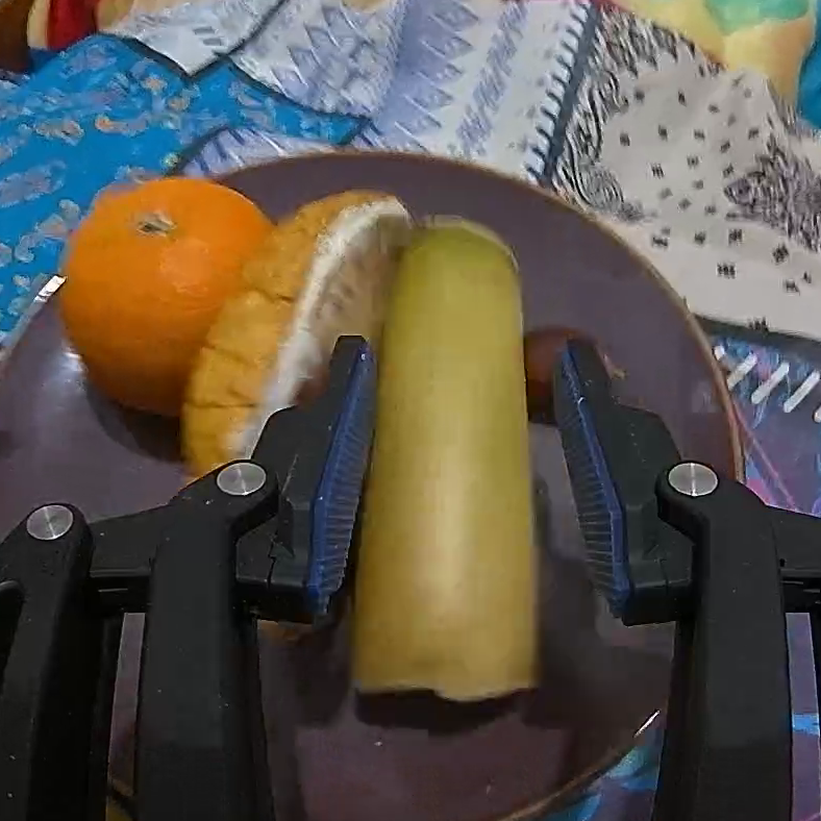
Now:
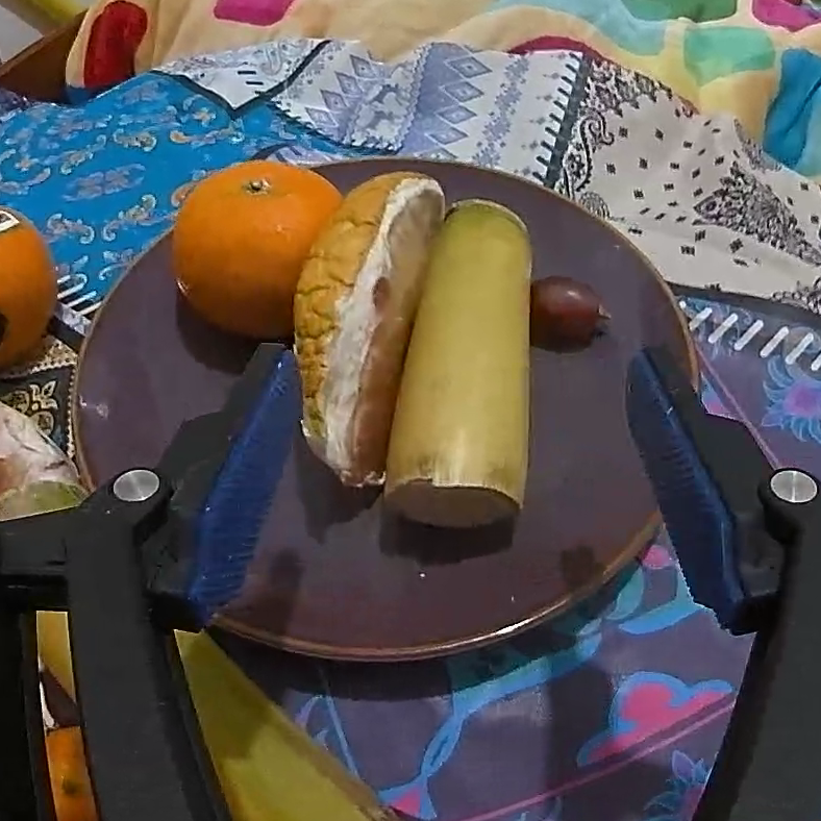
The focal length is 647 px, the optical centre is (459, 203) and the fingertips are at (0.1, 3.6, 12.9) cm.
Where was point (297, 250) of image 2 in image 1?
[199, 324]
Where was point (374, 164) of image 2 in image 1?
[326, 164]
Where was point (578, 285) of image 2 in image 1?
[588, 337]
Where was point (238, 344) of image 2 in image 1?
[152, 422]
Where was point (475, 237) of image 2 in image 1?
[449, 286]
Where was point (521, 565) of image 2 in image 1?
[520, 732]
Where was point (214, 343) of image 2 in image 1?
[124, 420]
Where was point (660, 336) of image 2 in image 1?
[692, 401]
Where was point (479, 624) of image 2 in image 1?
[463, 813]
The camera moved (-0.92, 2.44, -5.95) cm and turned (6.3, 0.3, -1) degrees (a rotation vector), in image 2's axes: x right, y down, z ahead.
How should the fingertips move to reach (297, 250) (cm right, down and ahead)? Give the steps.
Same point in image 1: (199, 324)
Lens distortion: significant, but it mostly cancels in the depth
Without the rotation = (199, 324) rotated by (-6.3, -0.3, 1) degrees = (185, 395)
Shift in y = 395 - 250 = 145 px
Pixels from centre = 395 - 203 = 192 px
Depth = (focal length * move down - pixels from centre * move ahead) / shift = (647 * 2.44 - 192 * (-5.95)) / 145 = (1578.68 - (-1142.4)) / 145 = 2721.08 / 145 = 18.8 cm
Right of the camera = (x - centre x) * depth / focal length = (297 - 459) * 18.8 / 647 = -4.7 cm
Down from the camera = (y - centre y) * depth / focal length = (250 - 203) * 18.8 / 647 = 1.4 cm
From the fingertips = (right, down, depth) - fingertips = (-4.7, 1.4, 18.8) - (0.1, 3.6, 12.9) = (-4.8, -2.2, 5.9) cm
Between the fingers? no
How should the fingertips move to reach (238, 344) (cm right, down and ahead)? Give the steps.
Same point in image 1: (152, 422)
Lens distortion: too large to triangulate
Depth ~ 20.4 cm
Right of the camera ~ -7.4 cm
Down from the camera ~ 4.7 cm
From the fingertips = (right, down, depth) - fingertips = (-7.4, 4.7, 20.4) - (0.1, 3.6, 12.9) = (-7.5, 1.1, 7.5) cm
Between the fingers? no
